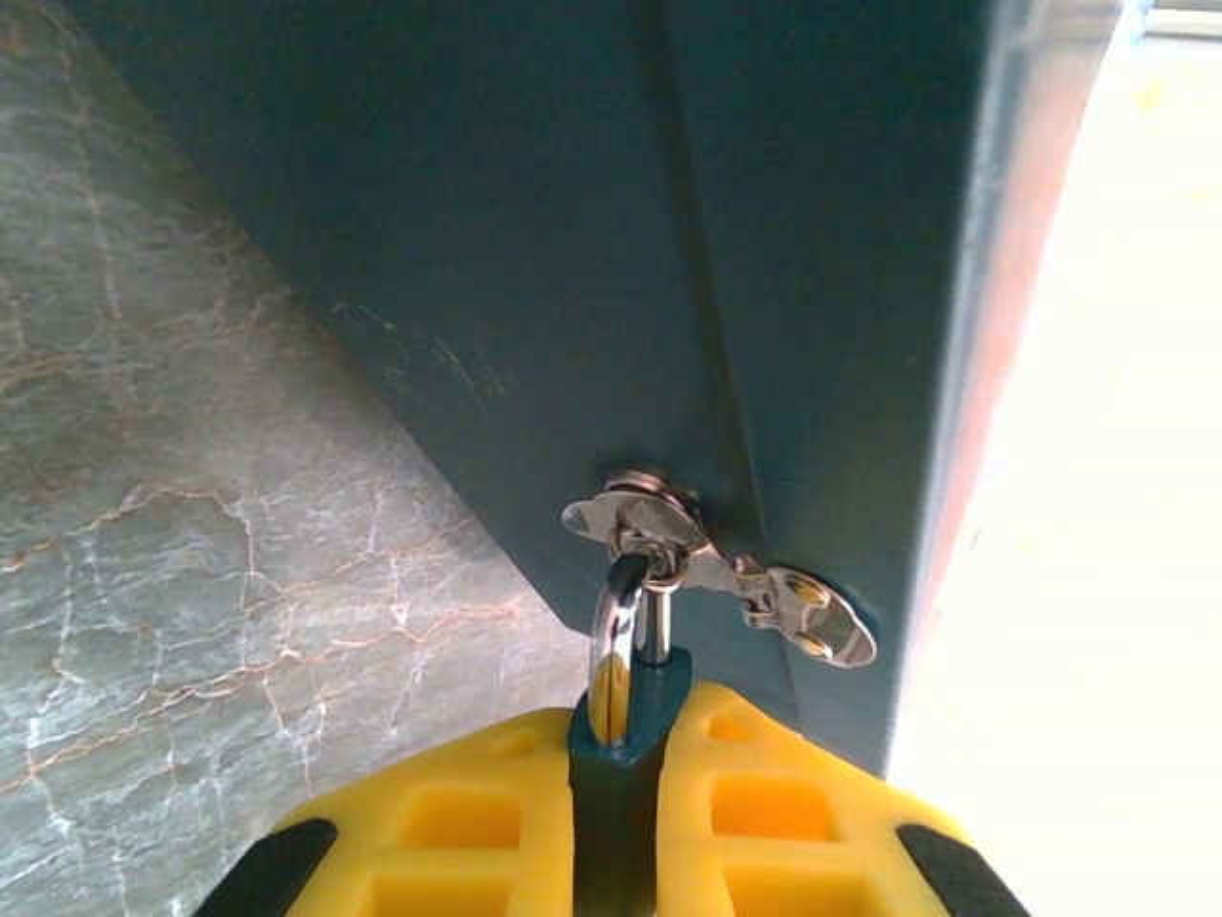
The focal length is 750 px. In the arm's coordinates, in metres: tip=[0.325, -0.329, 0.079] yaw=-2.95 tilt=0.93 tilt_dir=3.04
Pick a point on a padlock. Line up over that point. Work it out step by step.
Padlock: pixel (615, 736)
Spot straight below the gripper: (306, 523)
Offset right in the image ≈ -0.008 m, after correcting for the viewing angle (in raw pixels, the point is right of the landing spot)
Offset up in the image ≈ 0.018 m, after correcting for the viewing angle (in raw pixels, the point is below the landing spot)
Image right, in the arm's axes = (cos(yaw), sin(yaw)) = (cos(-2.95), sin(-2.95)) = (-0.982, -0.190)
Image up, in the arm's axes = (-sin(yaw), cos(yaw)) = (0.190, -0.982)
Move = offset right × image right + offset up × image up = -0.008 × (-0.982, -0.190) + 0.018 × (0.190, -0.982) = (0.011, -0.016) m
Goal = tip + move = (0.325, -0.329) + (0.011, -0.016) = (0.336, -0.345) m
Distance to move = √(0.011² + (-0.016)²) = 0.019 m
Already lined up (within 0.02 m)? 0.019 < 0.02, so yes
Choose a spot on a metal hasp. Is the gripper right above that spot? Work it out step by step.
Metal hasp: pixel (716, 554)
Spot straight below the gripper: (306, 523)
Offset right in the image ≈ 0.009 m
Offset up in the image ≈ 0.030 m, after correcting for the viewing angle (in raw pixels, the point is below the landing spot)
Image right, in the arm's axes = (cos(yaw), sin(yaw)) = (cos(-2.95), sin(-2.95)) = (-0.982, -0.190)
Image up, in the arm's axes = (-sin(yaw), cos(yaw)) = (0.190, -0.982)
Move = offset right × image right + offset up × image up = 0.009 × (-0.982, -0.190) + 0.030 × (0.190, -0.982) = (-0.003, -0.031) m
Goal = tip + move = (0.325, -0.329) + (-0.003, -0.031) = (0.322, -0.360) m
Distance to move = √((-0.003)² + (-0.031)²) = 0.031 m
Lined up (within 0.02 m)? 0.031 ≥ 0.02, so no
